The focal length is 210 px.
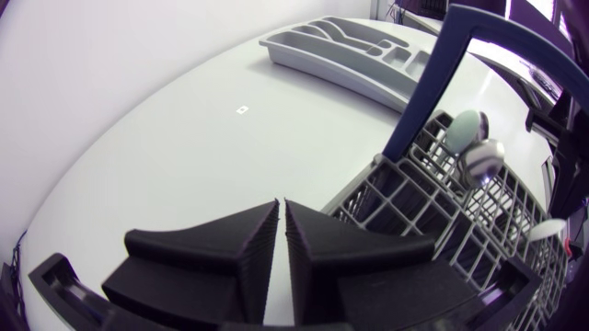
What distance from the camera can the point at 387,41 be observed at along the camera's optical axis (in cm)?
39.9

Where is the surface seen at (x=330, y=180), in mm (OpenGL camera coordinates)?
(52, -36, -238)

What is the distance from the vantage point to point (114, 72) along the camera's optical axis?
0.324 m

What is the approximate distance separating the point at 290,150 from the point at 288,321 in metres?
0.203

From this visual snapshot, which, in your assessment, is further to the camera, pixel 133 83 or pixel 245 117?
pixel 133 83

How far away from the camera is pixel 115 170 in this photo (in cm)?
27.5

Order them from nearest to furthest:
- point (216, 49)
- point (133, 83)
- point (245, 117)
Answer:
point (245, 117)
point (133, 83)
point (216, 49)

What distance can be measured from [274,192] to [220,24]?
1.634 ft

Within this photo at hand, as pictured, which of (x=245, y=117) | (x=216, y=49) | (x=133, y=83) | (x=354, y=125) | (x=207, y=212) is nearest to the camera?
(x=207, y=212)

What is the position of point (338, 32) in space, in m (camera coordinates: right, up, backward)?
(0.138, 0.310, -0.477)

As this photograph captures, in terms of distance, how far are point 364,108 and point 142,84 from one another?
49.1 centimetres

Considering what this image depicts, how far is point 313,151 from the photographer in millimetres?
268

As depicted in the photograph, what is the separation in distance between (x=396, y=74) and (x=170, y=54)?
0.505 m

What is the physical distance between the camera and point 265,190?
23.7 cm

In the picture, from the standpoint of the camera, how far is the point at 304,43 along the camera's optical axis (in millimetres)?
424

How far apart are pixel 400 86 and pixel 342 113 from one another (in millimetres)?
138

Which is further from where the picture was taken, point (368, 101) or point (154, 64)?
point (154, 64)

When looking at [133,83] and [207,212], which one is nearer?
[207,212]

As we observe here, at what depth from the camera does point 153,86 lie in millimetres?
428

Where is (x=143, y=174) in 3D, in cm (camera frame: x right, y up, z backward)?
(-21.9, -3.7, -26.5)

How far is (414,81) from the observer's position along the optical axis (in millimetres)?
304

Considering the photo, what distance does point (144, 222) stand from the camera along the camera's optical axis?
214 millimetres

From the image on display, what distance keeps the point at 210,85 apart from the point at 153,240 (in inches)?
16.43
